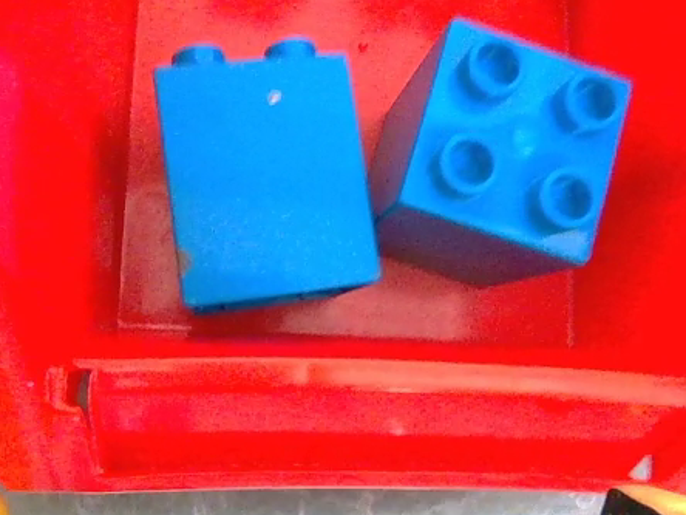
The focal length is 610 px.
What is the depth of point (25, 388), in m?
0.070
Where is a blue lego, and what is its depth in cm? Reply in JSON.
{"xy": [501, 132], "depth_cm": 9.4}
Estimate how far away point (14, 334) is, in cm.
6.4
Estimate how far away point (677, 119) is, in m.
0.106
